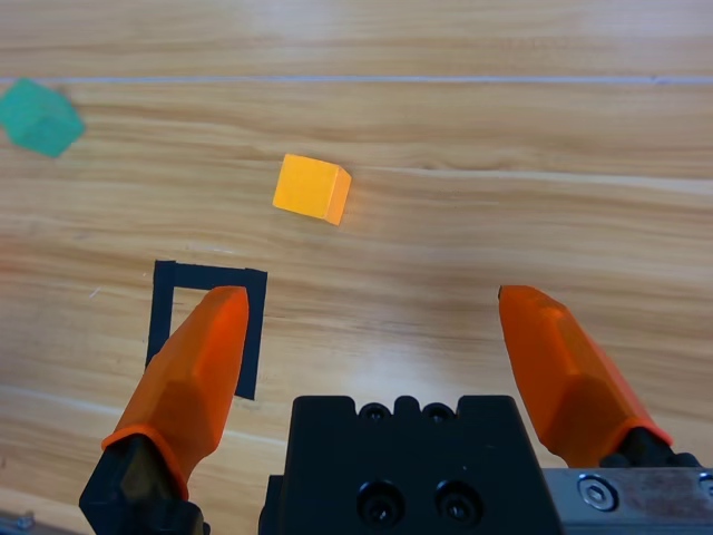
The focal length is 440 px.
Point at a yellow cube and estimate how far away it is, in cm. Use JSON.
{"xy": [313, 186], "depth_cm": 29.6}
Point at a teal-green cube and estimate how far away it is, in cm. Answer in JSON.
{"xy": [40, 122], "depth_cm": 35.0}
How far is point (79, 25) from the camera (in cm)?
38.9
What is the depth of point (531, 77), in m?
0.304
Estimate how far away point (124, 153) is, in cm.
37.6
